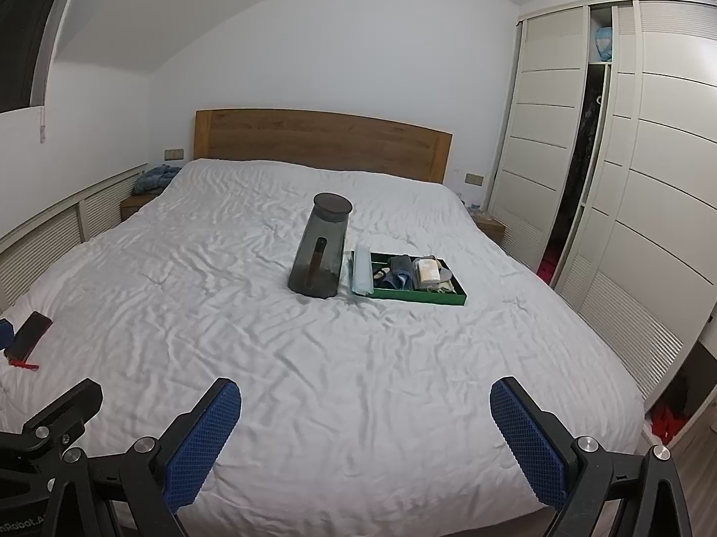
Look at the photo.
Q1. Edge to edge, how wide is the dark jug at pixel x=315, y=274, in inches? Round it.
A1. 4in

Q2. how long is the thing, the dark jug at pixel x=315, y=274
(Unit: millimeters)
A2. 227mm

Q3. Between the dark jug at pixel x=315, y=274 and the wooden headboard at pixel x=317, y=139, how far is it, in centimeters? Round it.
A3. 143cm

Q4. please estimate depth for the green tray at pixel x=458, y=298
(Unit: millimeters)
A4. 741mm

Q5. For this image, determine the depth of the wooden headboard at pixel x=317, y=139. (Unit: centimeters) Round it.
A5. 174cm

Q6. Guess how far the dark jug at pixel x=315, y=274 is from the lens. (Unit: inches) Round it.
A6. 25in

